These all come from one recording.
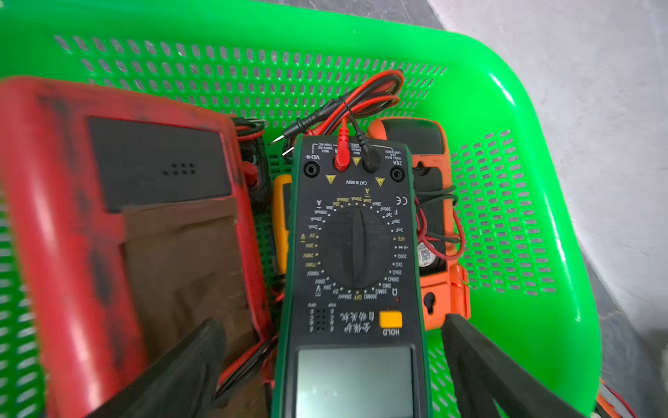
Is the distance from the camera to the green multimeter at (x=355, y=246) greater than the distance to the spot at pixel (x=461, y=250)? no
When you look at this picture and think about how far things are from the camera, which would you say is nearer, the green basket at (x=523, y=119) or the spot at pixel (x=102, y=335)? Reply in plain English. Comparing how far the green basket at (x=523, y=119) and the spot at pixel (x=102, y=335) are from the camera, the nearer is the spot at pixel (x=102, y=335).
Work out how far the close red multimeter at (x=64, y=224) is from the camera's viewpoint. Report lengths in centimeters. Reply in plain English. The scene depth at the close red multimeter at (x=64, y=224) is 7.7 cm.
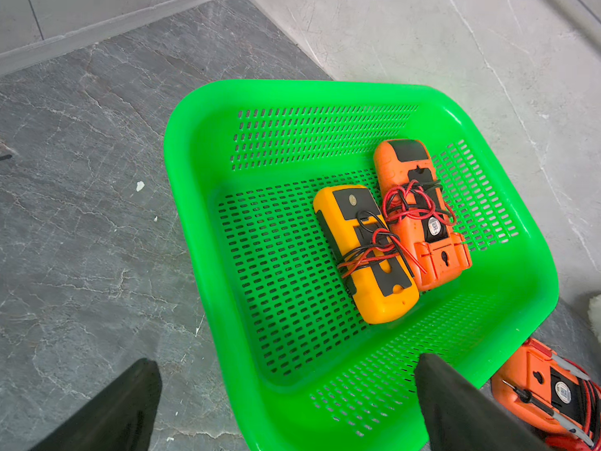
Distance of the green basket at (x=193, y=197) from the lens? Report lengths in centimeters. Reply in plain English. The depth of the green basket at (x=193, y=197) is 16.6 cm.
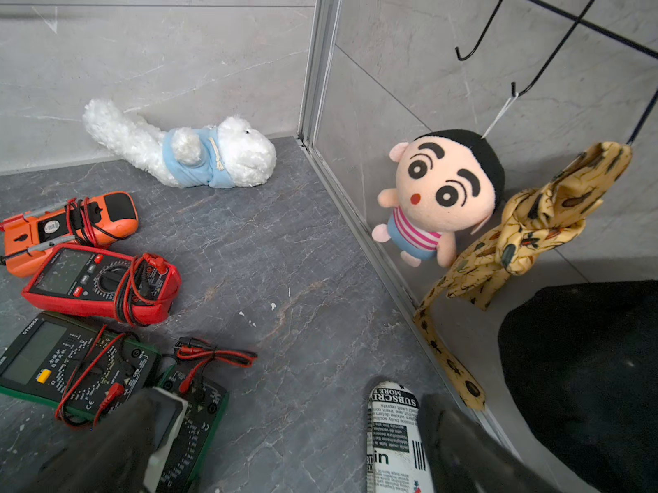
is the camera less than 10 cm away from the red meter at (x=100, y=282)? no
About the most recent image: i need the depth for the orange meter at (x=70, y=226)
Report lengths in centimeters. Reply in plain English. In camera coordinates, the orange meter at (x=70, y=226) has a depth of 34.6 cm.
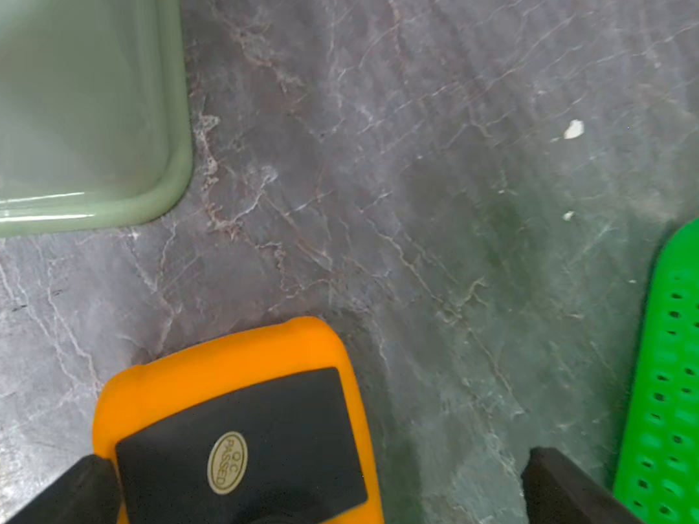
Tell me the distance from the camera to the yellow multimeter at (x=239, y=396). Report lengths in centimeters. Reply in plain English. The yellow multimeter at (x=239, y=396) sits 10.7 cm from the camera.
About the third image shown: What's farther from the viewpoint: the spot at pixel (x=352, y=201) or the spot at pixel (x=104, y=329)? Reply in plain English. Seen from the camera, of the spot at pixel (x=352, y=201) and the spot at pixel (x=104, y=329) the further one is the spot at pixel (x=352, y=201).
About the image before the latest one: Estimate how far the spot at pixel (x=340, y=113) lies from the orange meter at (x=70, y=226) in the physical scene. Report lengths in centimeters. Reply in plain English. From the orange meter at (x=70, y=226) to the spot at pixel (x=340, y=113) it is 52.0 cm.
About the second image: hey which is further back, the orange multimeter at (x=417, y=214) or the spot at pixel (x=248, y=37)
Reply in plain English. Checking the orange multimeter at (x=417, y=214) against the spot at pixel (x=248, y=37), the farther from the camera turns out to be the spot at pixel (x=248, y=37).
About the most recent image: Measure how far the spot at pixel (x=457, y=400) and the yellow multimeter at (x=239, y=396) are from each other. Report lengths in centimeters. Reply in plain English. A string stretched from the spot at pixel (x=457, y=400) to the yellow multimeter at (x=239, y=396) would measure 9.1 cm.
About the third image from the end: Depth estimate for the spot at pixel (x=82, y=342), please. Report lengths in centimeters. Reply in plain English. From the look of it, the spot at pixel (x=82, y=342) is 19.2 cm from the camera.
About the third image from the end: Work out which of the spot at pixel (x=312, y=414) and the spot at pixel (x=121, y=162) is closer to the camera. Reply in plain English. Between the spot at pixel (x=121, y=162) and the spot at pixel (x=312, y=414), the nearer to the camera turns out to be the spot at pixel (x=312, y=414).
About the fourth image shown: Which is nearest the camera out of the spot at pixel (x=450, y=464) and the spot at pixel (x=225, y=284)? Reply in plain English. Between the spot at pixel (x=450, y=464) and the spot at pixel (x=225, y=284), the lens is nearest to the spot at pixel (x=225, y=284).
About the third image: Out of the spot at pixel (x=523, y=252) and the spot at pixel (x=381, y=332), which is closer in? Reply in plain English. Of the spot at pixel (x=381, y=332) and the spot at pixel (x=523, y=252), the one nearer the lens is the spot at pixel (x=523, y=252).
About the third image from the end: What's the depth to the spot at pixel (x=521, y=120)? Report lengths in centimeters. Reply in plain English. The estimated depth of the spot at pixel (x=521, y=120) from the camera is 38.1 cm.
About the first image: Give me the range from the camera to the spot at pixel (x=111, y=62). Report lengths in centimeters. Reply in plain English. The spot at pixel (x=111, y=62) lies at roughly 12.6 cm from the camera.
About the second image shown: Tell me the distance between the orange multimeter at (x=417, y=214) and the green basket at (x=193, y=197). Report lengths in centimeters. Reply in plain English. The direct distance between the orange multimeter at (x=417, y=214) and the green basket at (x=193, y=197) works out to 24.9 cm.
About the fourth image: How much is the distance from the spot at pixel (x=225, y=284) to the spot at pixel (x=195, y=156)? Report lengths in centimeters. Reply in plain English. The distance of the spot at pixel (x=225, y=284) from the spot at pixel (x=195, y=156) is about 4.0 cm.
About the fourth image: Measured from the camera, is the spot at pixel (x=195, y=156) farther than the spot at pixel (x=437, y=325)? no
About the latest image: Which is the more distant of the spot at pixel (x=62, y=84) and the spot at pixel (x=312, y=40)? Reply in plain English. Between the spot at pixel (x=312, y=40) and the spot at pixel (x=62, y=84), the one that lies farther from the camera is the spot at pixel (x=312, y=40).
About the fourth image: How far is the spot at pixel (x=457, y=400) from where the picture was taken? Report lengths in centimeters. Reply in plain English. The distance between the lens and the spot at pixel (x=457, y=400) is 16.6 cm.
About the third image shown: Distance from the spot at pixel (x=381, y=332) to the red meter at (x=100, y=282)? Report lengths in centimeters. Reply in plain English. Measured in 3D, the distance from the red meter at (x=100, y=282) to the spot at pixel (x=381, y=332) is 38.3 cm.
